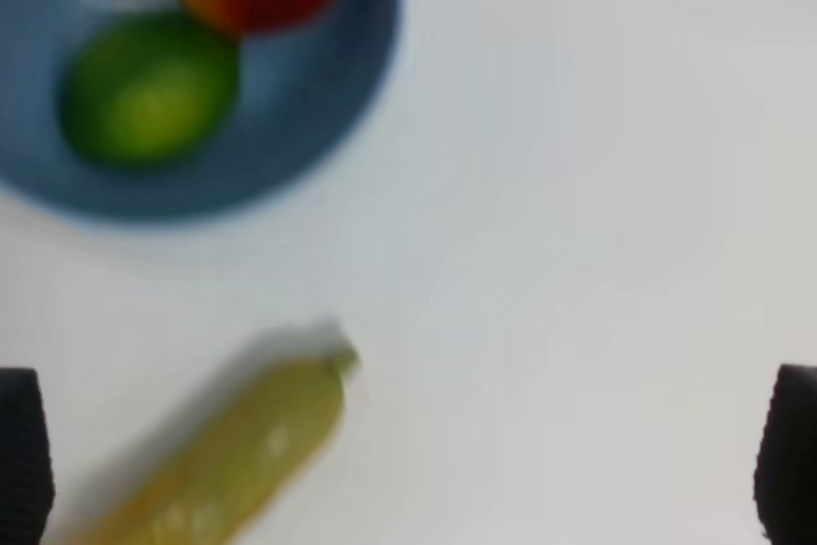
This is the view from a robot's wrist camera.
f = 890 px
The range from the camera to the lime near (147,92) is 391 millimetres.
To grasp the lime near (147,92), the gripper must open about 78 millimetres.
